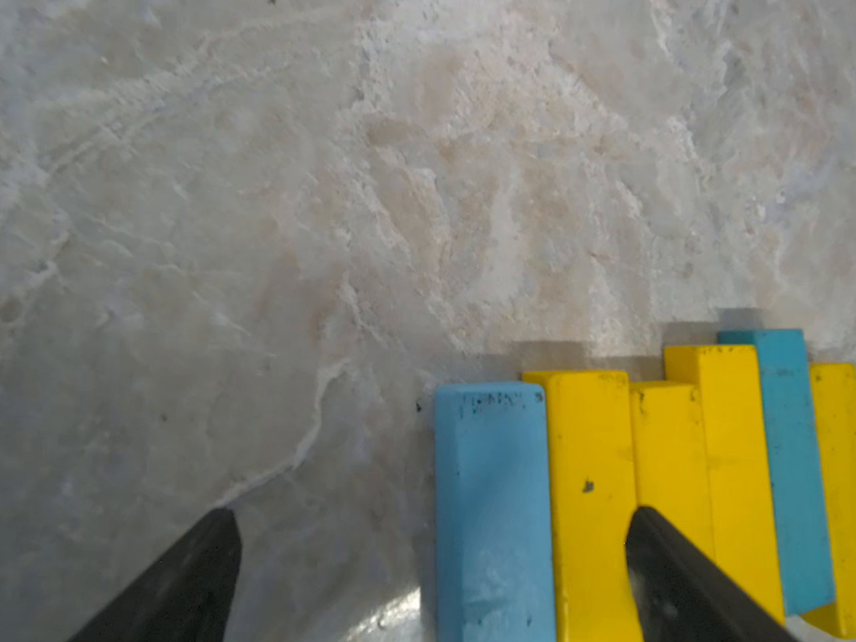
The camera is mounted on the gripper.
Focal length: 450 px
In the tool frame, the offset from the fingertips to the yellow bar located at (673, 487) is 7 cm to the right, 3 cm down and 3 cm forward.
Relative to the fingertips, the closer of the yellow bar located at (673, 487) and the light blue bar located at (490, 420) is the light blue bar.
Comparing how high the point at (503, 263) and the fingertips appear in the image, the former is higher.
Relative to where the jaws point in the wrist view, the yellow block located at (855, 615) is 10 cm down.
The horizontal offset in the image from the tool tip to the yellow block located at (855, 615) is 16 cm to the right.
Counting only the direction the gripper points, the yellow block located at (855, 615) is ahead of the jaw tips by 3 cm.
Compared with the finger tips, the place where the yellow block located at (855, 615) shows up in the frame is lower.
